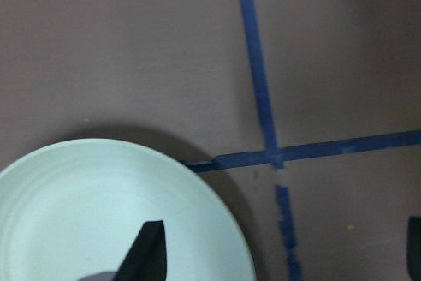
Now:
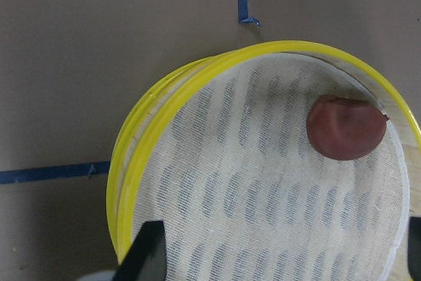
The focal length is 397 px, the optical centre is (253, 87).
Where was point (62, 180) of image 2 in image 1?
[392, 151]
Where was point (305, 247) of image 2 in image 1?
out of view
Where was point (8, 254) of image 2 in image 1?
[343, 234]
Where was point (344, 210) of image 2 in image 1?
out of view
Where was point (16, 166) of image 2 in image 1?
[344, 137]
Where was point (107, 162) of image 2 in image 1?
out of view
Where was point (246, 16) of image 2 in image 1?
out of view
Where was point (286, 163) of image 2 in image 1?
out of view
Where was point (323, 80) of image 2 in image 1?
out of view
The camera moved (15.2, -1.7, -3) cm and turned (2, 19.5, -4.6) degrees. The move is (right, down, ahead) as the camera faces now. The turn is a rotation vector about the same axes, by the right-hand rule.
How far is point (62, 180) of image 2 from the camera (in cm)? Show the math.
In image 1: (392, 151)
Lens distortion: small
With the camera's turn undone = (392, 151) rotated by (-2, -19.5, 4.6) degrees = (246, 167)
Parallax in x = 246 - 62 = 184 px
Pixels from centre = 246 - 253 = -7 px
Depth = (focal length * move right - pixels from centre * move ahead) / parallax = (397 * 15.2 - (-7) * (-3)) / 184 = (6034.4 - 21) / 184 = 6013.4 / 184 = 32.7 cm
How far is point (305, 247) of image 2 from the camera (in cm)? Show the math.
In image 1: out of view, so can't triangulate
Estimated depth: about 29.3 cm
